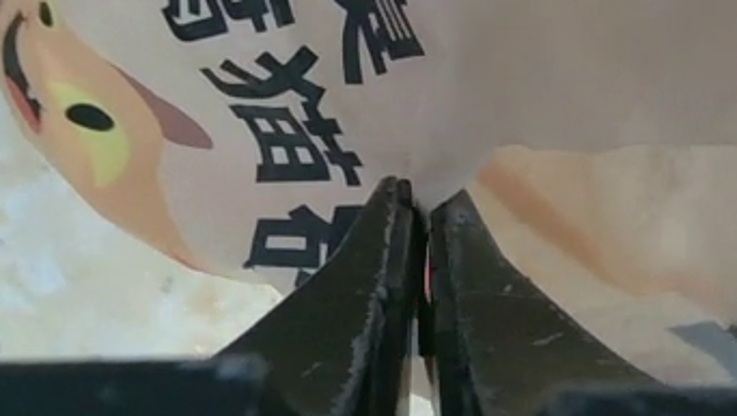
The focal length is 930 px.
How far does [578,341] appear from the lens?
86 millimetres

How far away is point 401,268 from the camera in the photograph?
0.110m

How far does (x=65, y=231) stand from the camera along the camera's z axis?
1.065ft

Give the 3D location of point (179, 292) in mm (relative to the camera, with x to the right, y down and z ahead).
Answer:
(-65, 28, 335)

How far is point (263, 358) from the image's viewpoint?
8.1 centimetres

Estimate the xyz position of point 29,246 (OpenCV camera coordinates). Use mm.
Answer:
(-114, 12, 324)

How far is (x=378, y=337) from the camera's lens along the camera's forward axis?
0.089 meters

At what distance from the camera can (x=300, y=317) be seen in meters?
0.093

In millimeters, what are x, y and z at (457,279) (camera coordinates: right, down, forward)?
(10, 7, 103)

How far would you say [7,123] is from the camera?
314 mm

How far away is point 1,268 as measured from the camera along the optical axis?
0.324 m

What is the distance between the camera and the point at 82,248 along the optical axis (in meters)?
0.327
